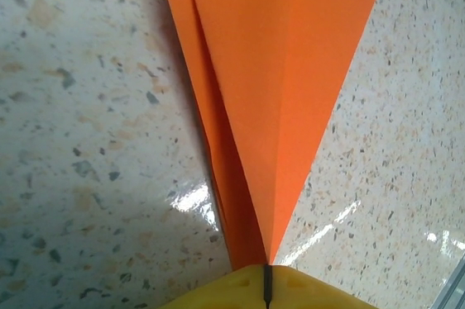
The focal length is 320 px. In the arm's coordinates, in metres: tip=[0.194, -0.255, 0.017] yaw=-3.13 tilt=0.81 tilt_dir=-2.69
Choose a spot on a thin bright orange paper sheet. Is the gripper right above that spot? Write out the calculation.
Thin bright orange paper sheet: pixel (269, 35)
Spot straight below the gripper: (248, 272)
Error right in the picture ≈ 0.003 m
Error up in the picture ≈ 0.070 m
Picture right, in the arm's axes = (cos(yaw), sin(yaw)) = (cos(-3.13), sin(-3.13)) = (-1.000, -0.012)
Picture up, in the arm's axes = (-sin(yaw), cos(yaw)) = (0.012, -1.000)
Move = error right · picture right + error up · picture up = 0.003 · (-1.000, -0.012) + 0.070 · (0.012, -1.000) = (-0.002, -0.070) m
Target = tip + move = (0.194, -0.255) + (-0.002, -0.070) = (0.192, -0.325) m
Length of the move = √((-0.002)² + (-0.070)²) = 0.070 m
Lined up (within 0.02 m)? 0.070 ≥ 0.02, so no
